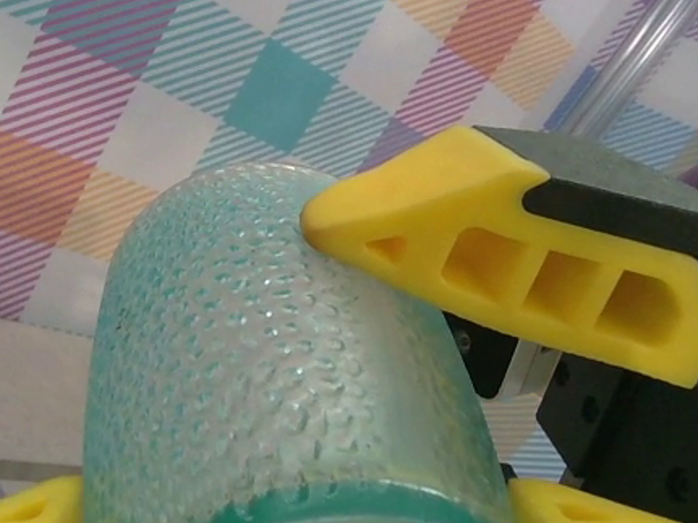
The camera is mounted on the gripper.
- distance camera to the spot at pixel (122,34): 50.9 centimetres
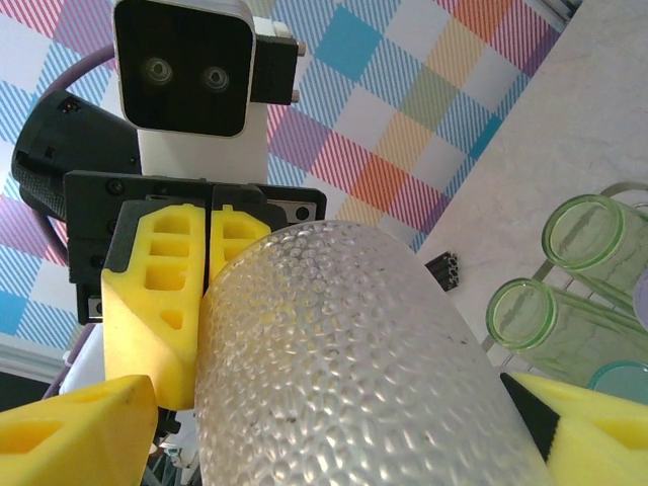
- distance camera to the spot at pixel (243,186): 15.1 centimetres
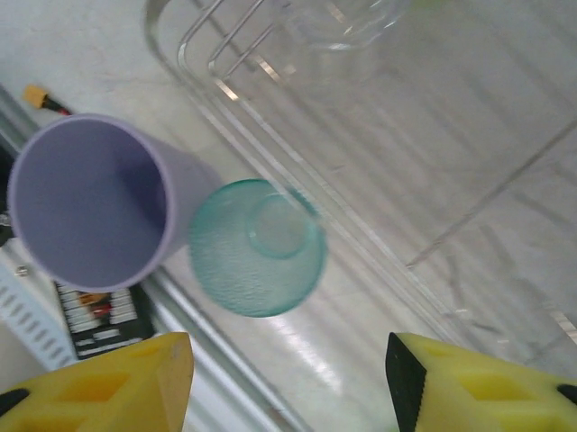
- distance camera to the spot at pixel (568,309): 26.8 centimetres
